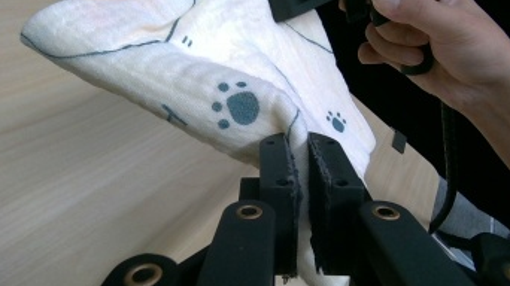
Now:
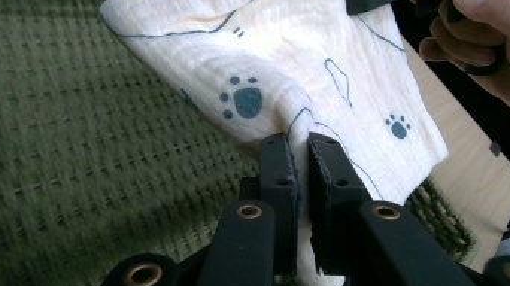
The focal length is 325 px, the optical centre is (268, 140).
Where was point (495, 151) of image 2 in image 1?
[400, 143]
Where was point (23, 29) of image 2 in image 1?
out of view
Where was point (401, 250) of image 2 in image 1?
on the gripper
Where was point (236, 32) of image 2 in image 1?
moved
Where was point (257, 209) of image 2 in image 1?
on the gripper
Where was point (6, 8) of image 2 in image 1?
out of view
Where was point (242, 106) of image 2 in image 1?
moved
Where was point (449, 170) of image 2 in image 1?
hidden
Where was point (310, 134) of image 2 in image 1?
moved
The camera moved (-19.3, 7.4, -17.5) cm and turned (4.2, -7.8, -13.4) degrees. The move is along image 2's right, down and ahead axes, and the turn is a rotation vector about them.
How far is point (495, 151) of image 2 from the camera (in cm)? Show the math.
Match in image 1: (400, 143)
Lens distortion: small
Without the rotation = (400, 143) rotated by (-4.2, 7.8, 13.4) degrees = (448, 206)
Shift in y = 206 − 151 = 55 px
Pixels from centre = 206 − 140 = 66 px
Depth = (focal length × move down − pixels from centre × move ahead) ÷ shift = (325 × 7.4 − 66 × (-17.5)) ÷ 55 = (2405 − (-1155)) ÷ 55 = 3560 ÷ 55 = 64.7 cm
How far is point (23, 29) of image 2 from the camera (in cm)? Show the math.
Match in image 1: out of view, so can't triangulate
Depth by eye ≈ 27.5 cm
